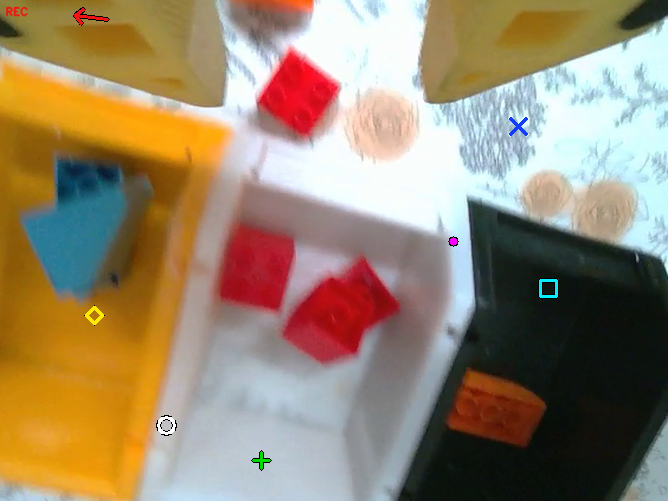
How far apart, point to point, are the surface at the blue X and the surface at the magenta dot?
around 9.2 cm
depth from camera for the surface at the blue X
around 26.2 cm
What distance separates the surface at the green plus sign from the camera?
around 25.4 cm
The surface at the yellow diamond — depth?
around 26.5 cm
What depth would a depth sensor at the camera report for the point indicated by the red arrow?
around 5.9 cm
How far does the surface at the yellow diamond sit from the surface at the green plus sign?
around 12.7 cm
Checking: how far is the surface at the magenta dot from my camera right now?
around 21.8 cm
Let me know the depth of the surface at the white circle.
around 20.4 cm
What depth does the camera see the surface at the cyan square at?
around 28.6 cm
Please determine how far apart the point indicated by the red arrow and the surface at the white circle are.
around 18.6 cm
